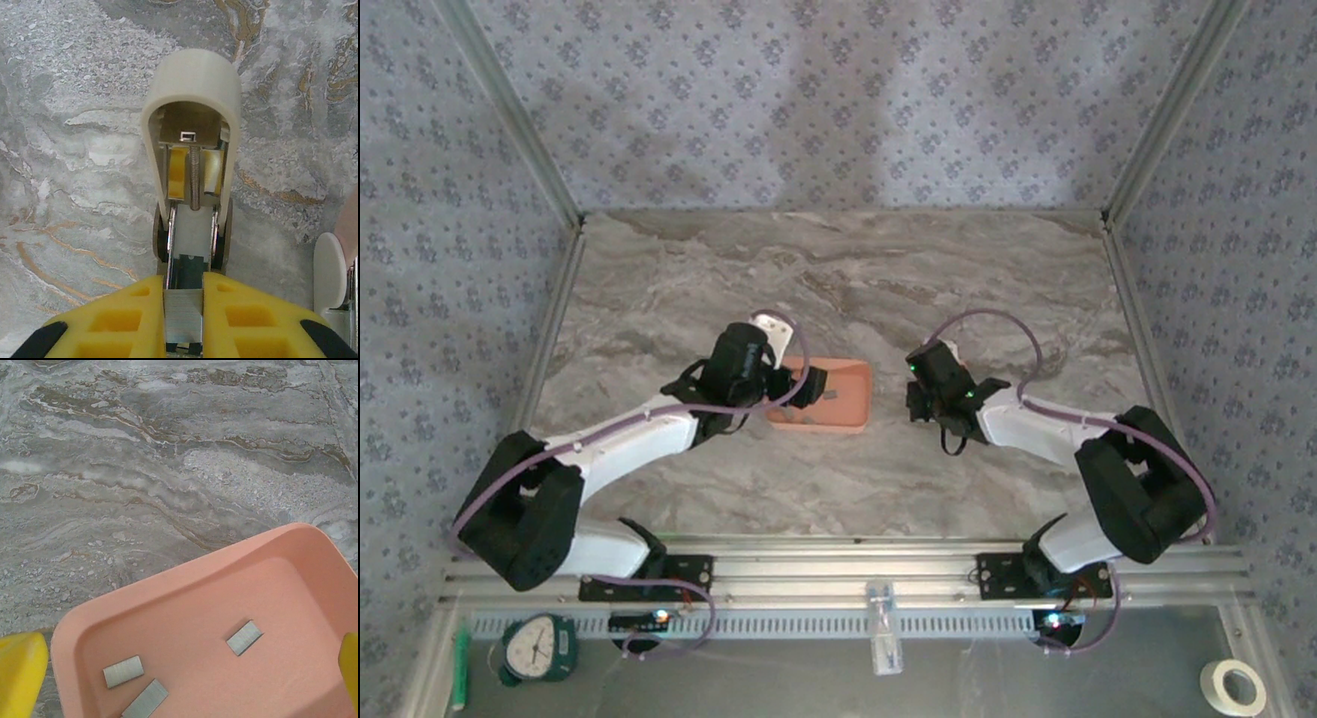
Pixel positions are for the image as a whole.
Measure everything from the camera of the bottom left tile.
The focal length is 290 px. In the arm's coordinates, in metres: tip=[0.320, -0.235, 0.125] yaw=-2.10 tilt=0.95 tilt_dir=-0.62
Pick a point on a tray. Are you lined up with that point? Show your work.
Tray: pixel (170, 576)
Spot straight below the gripper: (170, 672)
Offset right in the picture ≈ -0.005 m
Offset up in the picture ≈ 0.049 m
Picture right, in the arm's axes = (cos(yaw), sin(yaw)) = (cos(-2.10), sin(-2.10)) = (-0.505, -0.863)
Picture up, in the arm's axes = (-sin(yaw), cos(yaw)) = (0.863, -0.505)
Move = offset right × picture right + offset up × picture up = -0.005 × (-0.505, -0.863) + 0.049 × (0.863, -0.505) = (0.045, -0.020) m
New position = tip + move = (0.320, -0.235) + (0.045, -0.020) = (0.365, -0.255) m
Length of the move = √(0.045² + (-0.020)²) = 0.049 m
Lined up (within 0.02 m)? 0.049 ≥ 0.02, so no
